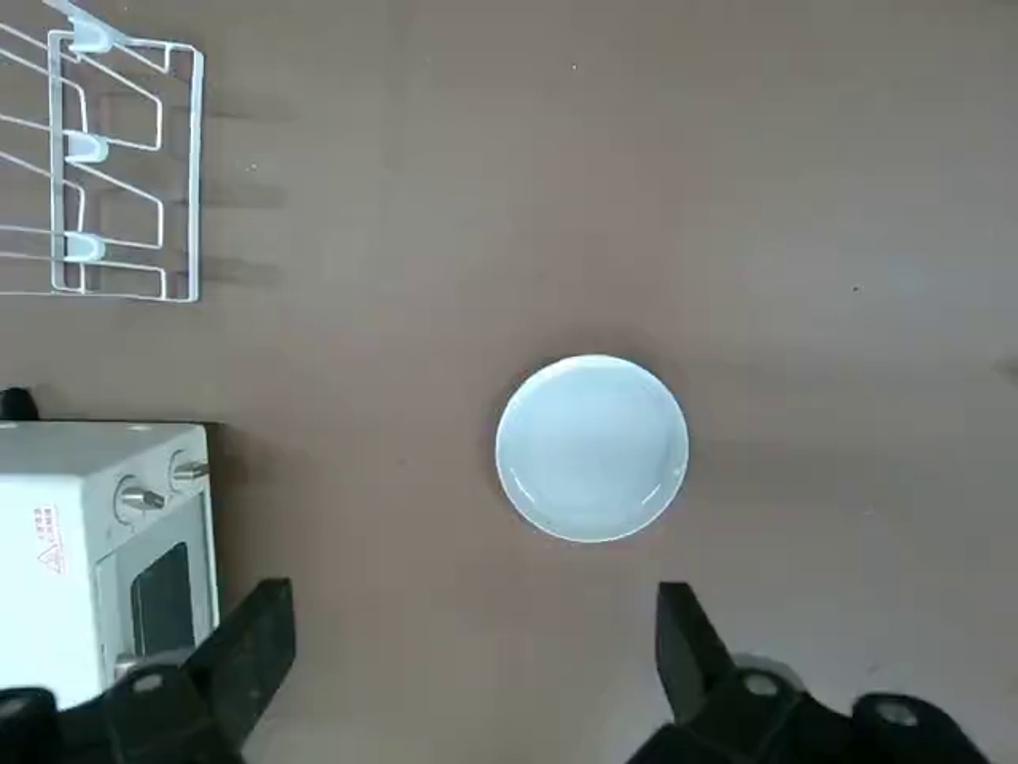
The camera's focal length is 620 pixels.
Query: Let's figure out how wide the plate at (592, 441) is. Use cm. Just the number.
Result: 18.5
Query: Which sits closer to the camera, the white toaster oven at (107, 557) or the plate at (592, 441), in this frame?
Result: white toaster oven
